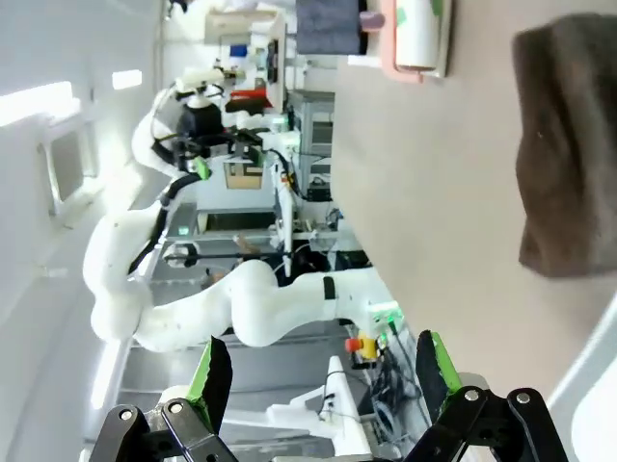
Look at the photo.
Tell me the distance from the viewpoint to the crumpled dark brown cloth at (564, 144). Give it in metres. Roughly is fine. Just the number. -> 0.18
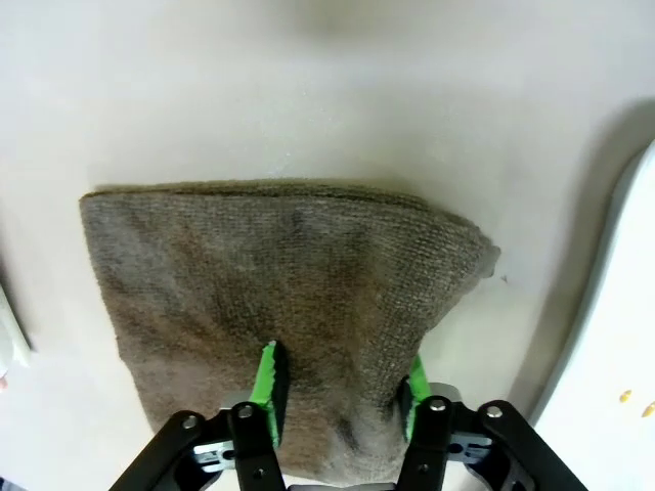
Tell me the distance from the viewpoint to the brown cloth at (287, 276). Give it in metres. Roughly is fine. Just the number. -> 0.13
